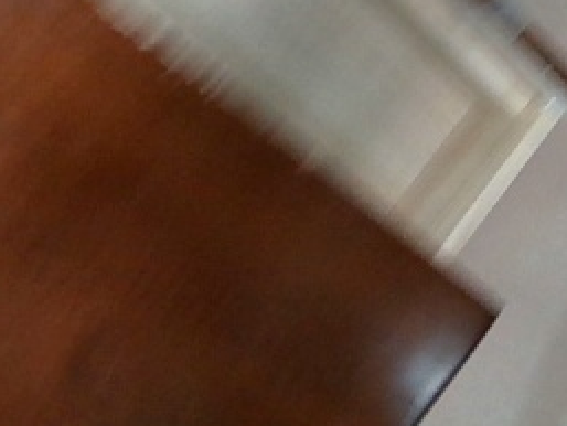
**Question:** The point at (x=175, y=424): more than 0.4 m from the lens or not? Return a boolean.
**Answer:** false

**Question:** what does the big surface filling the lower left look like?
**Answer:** it's a dark reddish-brown surface that looks like polished wood, with a shiny patch near its corner.

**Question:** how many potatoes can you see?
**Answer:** there are no potatoes in view.

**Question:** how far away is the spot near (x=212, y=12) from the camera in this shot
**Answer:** 0.377 m

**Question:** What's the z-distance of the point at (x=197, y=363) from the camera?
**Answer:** 0.312 m

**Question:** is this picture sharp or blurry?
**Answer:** it's quite blurry, with streaks that look like motion blur.

